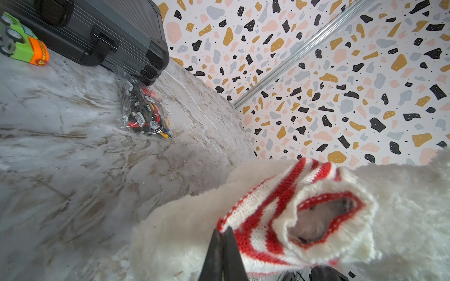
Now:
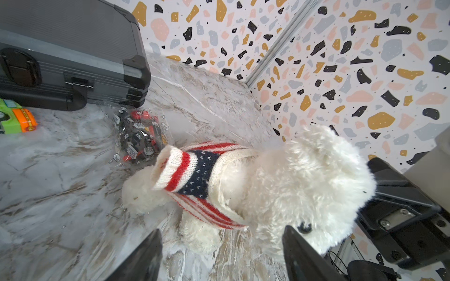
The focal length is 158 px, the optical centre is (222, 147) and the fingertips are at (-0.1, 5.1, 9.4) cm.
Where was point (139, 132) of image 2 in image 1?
[150, 104]
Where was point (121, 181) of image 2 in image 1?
[121, 144]
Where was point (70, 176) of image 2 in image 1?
[71, 122]
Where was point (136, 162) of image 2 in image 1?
[140, 132]
